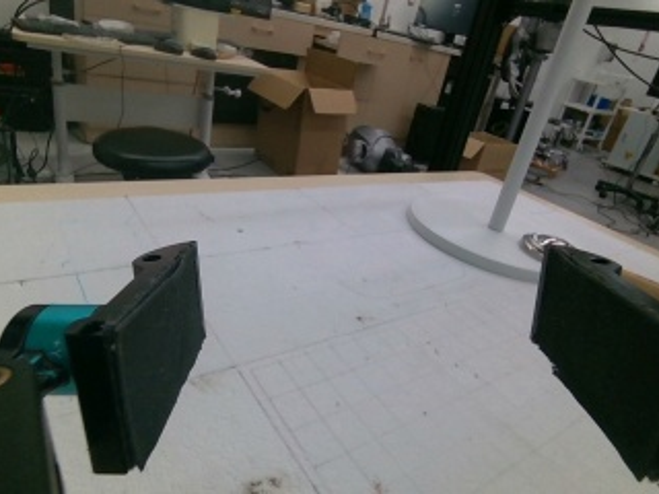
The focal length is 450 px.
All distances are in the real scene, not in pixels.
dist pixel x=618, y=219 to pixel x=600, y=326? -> Around 353.2 cm, point to point.
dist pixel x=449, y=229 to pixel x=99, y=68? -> Around 207.0 cm, point to point.
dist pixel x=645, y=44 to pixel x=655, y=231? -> Around 186.9 cm, point to point.
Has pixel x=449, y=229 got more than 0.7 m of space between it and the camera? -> No
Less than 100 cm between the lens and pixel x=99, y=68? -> No
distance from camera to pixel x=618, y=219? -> That's 303.7 cm.
